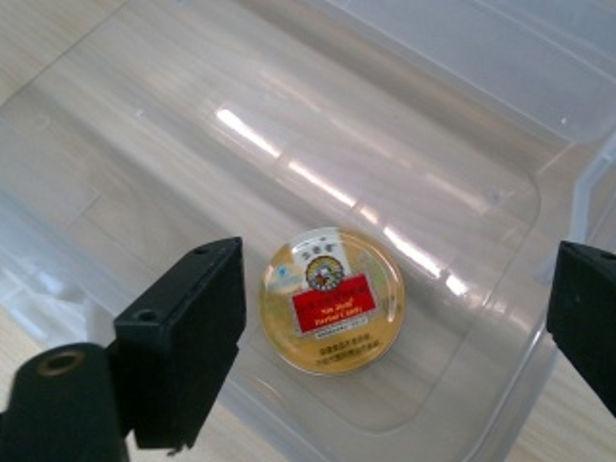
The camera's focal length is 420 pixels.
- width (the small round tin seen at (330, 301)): 6.9 cm
